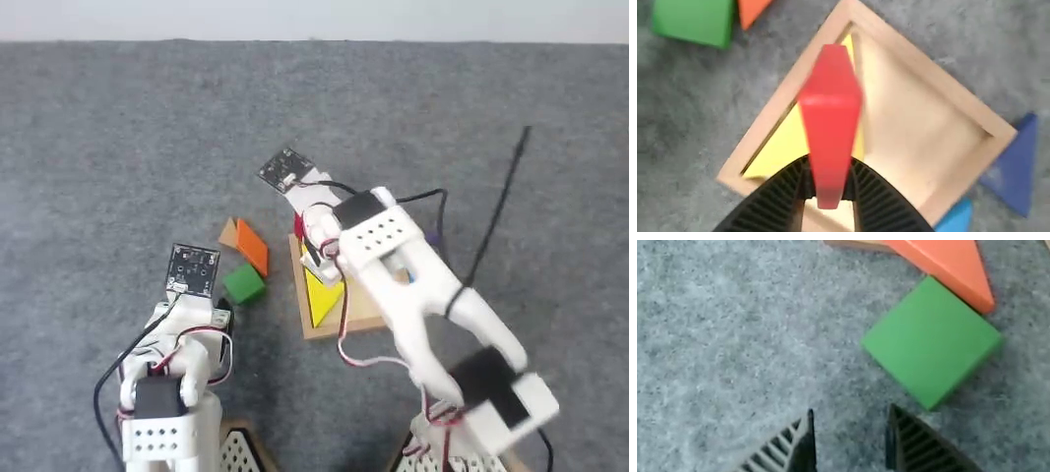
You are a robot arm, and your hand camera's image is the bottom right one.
What's the grasp width for the green square at [933, 342]? -> 34 millimetres
